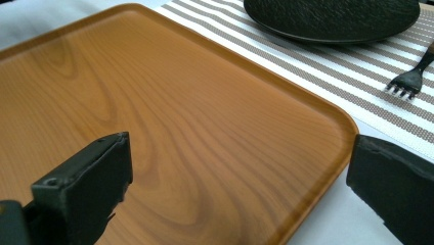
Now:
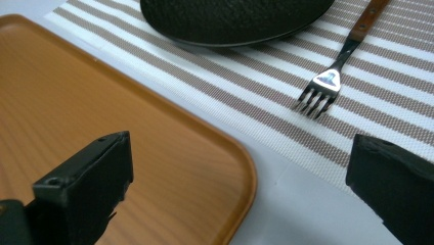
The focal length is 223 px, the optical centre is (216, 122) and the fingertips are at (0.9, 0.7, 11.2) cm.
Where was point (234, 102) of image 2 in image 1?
[326, 85]
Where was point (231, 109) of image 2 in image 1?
[323, 90]
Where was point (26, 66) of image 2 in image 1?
[143, 40]
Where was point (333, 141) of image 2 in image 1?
[418, 123]
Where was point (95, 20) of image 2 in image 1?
[197, 16]
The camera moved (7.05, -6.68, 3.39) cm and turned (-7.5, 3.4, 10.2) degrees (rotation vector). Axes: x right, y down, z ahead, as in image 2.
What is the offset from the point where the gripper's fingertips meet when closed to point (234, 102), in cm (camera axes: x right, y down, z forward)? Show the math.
Match in image 1: (326, 85)
Lens distortion: small
Corrected for the turn = (326, 85) rotated by (7.5, -3.4, -10.2) degrees = (303, 38)
Disparity in x = 303 - 234 = 69 px
Pixels from centre = 303 - 216 = 87 px
Depth = (focal length × move right - pixels from centre × move ahead) / disparity = (223 × 7.05 - 87 × 3.39) / 69 = (1572.15 - 294.93) / 69 = 1277.22 / 69 = 18.5 cm
Right of the camera = (x - centre x) × depth / focal length = (234 - 216) × 18.5 / 223 = 1.5 cm
Down from the camera = (y - centre y) × depth / focal length = (102 - 122) × 18.5 / 223 = -1.7 cm
From the fingertips = (right, down, depth) - fingertips = (1.5, -1.7, 18.5) - (0.9, 0.7, 11.2) = (0.6, -2.4, 7.3) cm
Between the fingers? no
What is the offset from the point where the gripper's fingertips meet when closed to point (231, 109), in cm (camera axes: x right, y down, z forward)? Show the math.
Match in image 1: (323, 90)
Lens distortion: small
Corrected for the turn = (323, 90) rotated by (7.5, -3.4, -10.2) degrees = (300, 43)
Disparity in x = 300 - 231 = 69 px
Pixels from centre = 300 - 216 = 84 px
Depth = (focal length × move right - pixels from centre × move ahead) / disparity = (223 × 7.05 - 84 × 3.39) / 69 = (1572.15 - 284.76) / 69 = 1287.39 / 69 = 18.7 cm
Right of the camera = (x - centre x) × depth / focal length = (231 - 216) × 18.7 / 223 = 1.3 cm
Down from the camera = (y - centre y) × depth / focal length = (109 - 122) × 18.7 / 223 = -1.1 cm
From the fingertips = (right, down, depth) - fingertips = (1.3, -1.1, 18.7) - (0.9, 0.7, 11.2) = (0.4, -1.8, 7.5) cm
Between the fingers? no
